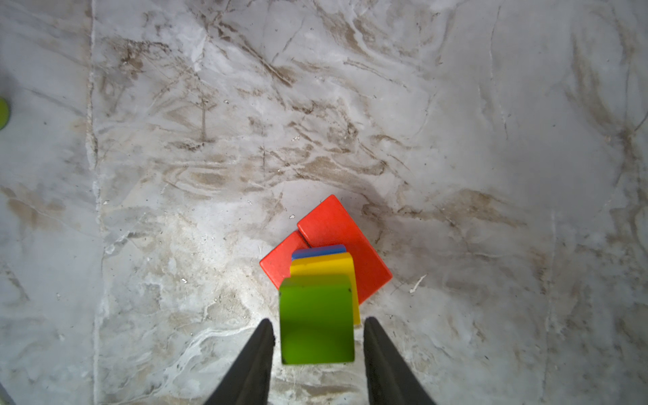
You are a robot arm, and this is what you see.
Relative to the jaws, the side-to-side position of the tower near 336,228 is 1.2 cm right.
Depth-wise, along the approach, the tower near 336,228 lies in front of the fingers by 5.4 cm.
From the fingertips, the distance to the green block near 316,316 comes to 0.8 cm.
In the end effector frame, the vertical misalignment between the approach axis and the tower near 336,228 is 1.1 cm up.
